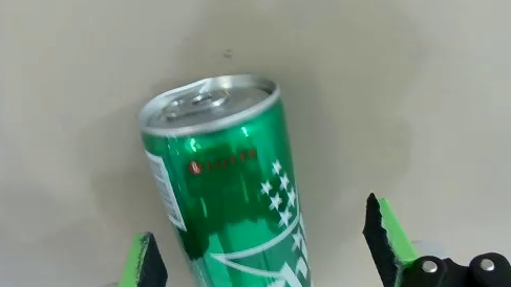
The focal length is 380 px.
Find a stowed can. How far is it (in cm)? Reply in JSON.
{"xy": [215, 139], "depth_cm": 11.4}
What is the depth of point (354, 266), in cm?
20.6
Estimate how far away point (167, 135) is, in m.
0.115
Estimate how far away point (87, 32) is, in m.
0.145
